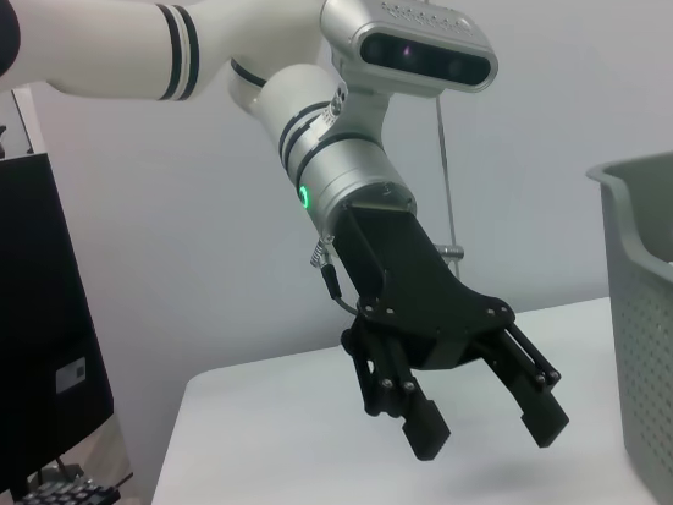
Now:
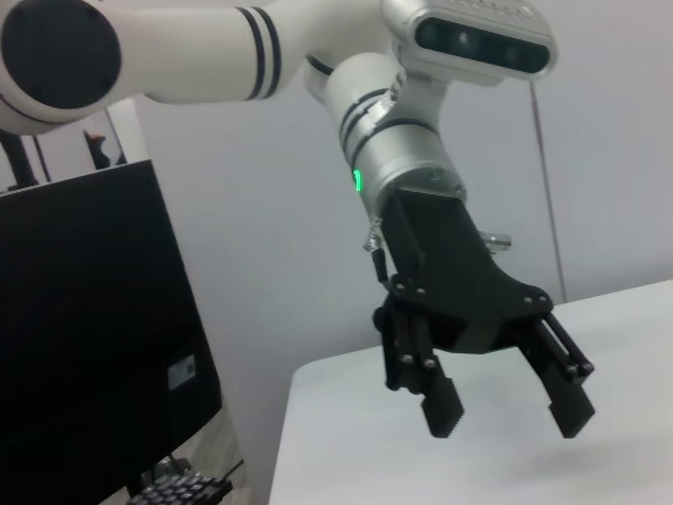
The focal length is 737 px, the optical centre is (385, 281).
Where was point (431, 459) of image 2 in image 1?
[318, 473]
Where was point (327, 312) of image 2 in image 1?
[227, 320]
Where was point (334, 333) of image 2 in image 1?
[232, 341]
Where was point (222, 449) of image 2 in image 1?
[117, 454]
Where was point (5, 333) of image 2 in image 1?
out of view
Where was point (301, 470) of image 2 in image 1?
[185, 482]
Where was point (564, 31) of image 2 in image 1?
hidden
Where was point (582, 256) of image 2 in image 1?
[480, 276]
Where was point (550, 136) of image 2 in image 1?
[454, 159]
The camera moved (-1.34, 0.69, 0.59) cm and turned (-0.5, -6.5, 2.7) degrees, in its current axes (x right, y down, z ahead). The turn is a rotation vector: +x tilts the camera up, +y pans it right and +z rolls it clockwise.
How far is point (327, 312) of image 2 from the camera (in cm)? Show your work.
In image 1: (227, 320)
Lens distortion: small
Corrected for the turn = (227, 320) rotated by (0.5, 6.5, -2.7) degrees = (315, 318)
Shift in x = 315 - 327 = -12 px
Pixels from centre = 315 - 385 = -70 px
Depth = (focal length × move right - pixels from centre × move ahead) / shift = (737 × (-1.34) - (-70) × 0.59) / (-12) = (-987.58 - (-41.3)) / (-12) = -946.28 / (-12) = 78.9 cm
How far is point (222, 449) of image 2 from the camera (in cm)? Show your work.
In image 1: (117, 454)
Lens distortion: small
Corrected for the turn = (117, 454) rotated by (0.5, 6.5, -2.7) degrees = (217, 452)
Shift in x = 217 - 222 = -5 px, too small to triangulate
Depth by eye ≈ 214.1 cm
